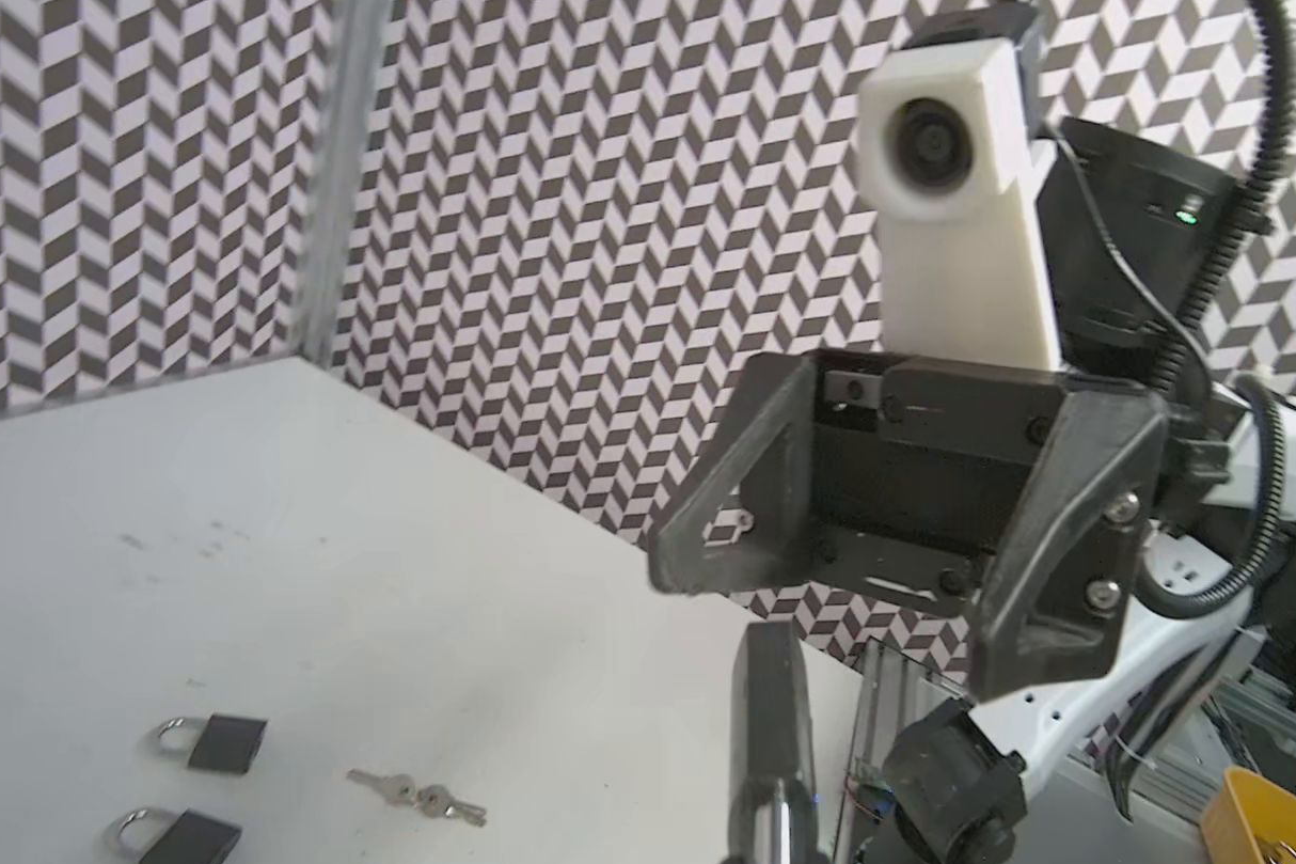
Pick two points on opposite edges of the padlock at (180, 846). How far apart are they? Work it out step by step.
Actual size: about 5.7 cm
Edges: (112, 826), (223, 860)
Size in pixels = sqrt((223 - 112)^2 + (860 - 826)^2) = 116 px
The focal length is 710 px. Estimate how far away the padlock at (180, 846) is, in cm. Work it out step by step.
Distance from the camera = focal length * actual size / size in pixels = 710 * 5.7 / 116 = 34.9 cm
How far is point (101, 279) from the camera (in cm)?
60.0
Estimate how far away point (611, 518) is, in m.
0.841
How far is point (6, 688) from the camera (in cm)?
38.6
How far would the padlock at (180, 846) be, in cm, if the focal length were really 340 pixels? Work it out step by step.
Distance from the camera = focal length * actual size / size in pixels = 340 * 5.7 / 116 = 16.7 cm
